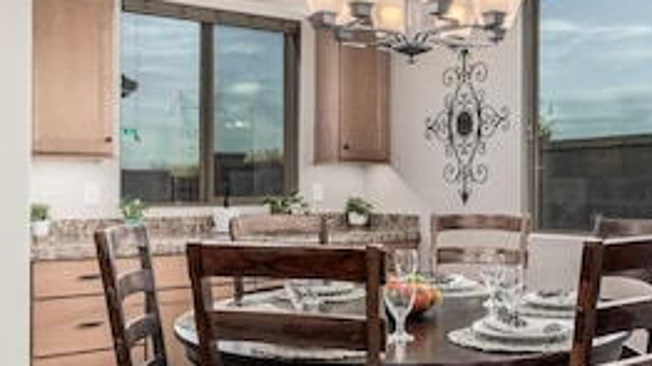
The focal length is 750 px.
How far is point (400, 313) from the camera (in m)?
2.01
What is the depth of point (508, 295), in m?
2.34
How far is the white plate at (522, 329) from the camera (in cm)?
199.3
